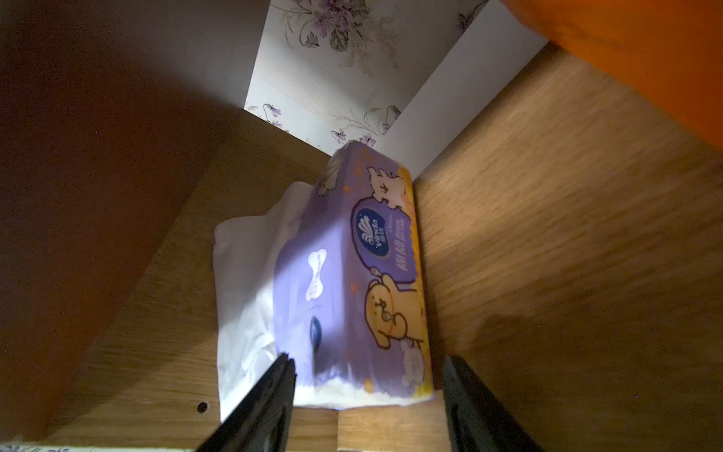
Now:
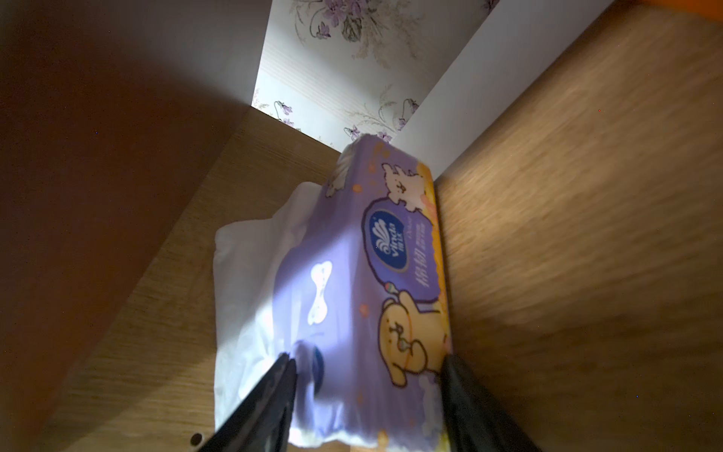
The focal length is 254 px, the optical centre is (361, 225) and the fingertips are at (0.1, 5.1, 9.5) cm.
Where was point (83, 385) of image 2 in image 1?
[100, 360]
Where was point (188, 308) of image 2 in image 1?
[191, 294]
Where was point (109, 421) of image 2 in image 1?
[125, 390]
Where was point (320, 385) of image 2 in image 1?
[318, 346]
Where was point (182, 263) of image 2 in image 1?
[184, 253]
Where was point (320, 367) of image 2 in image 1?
[318, 332]
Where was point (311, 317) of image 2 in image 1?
[309, 294]
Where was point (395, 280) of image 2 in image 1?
[379, 265]
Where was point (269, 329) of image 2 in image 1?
[270, 308]
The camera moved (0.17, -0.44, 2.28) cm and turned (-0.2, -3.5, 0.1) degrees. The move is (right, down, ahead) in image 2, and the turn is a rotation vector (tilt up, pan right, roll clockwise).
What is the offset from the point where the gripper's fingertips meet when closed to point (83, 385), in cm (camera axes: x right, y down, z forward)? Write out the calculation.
Match in image 1: (100, 360)
Lens distortion: small
With the camera's turn undone = (100, 360) rotated by (0.2, 3.5, -0.1) degrees = (131, 352)
Parallax in x = 131 - 83 = 48 px
Pixels from centre = 131 - 361 = -230 px
Depth = (focal length * move right - pixels from centre * move ahead) / parallax = (254 * 0.17 - (-230) * 2.28) / 48 = (43.18 - (-524.4)) / 48 = 567.58 / 48 = 11.8 cm
Right of the camera ≈ -13.0 cm
Down from the camera ≈ 7.0 cm
Offset = (right, down, depth) - fingertips = (-13.0, 7.0, 11.8) - (0.1, 5.1, 9.5) = (-13.1, 1.9, 2.3) cm
Between the fingers? no
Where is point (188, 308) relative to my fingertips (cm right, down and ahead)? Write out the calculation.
Match in image 1: (191, 294)
Lens distortion: small
With the camera's turn undone = (191, 294) rotated by (0.2, 3.5, -0.1) degrees = (213, 291)
Parallax in x = 213 - 188 = 25 px
Pixels from centre = 213 - 361 = -148 px
Depth = (focal length * move right - pixels from centre * move ahead) / parallax = (254 * 0.17 - (-148) * 2.28) / 25 = (43.18 - (-337.44)) / 25 = 380.62 / 25 = 15.2 cm
Right of the camera ≈ -10.4 cm
Down from the camera ≈ 4.7 cm
Offset = (right, down, depth) - fingertips = (-10.4, 4.7, 15.2) - (0.1, 5.1, 9.5) = (-10.5, -0.4, 5.7) cm
Between the fingers? no
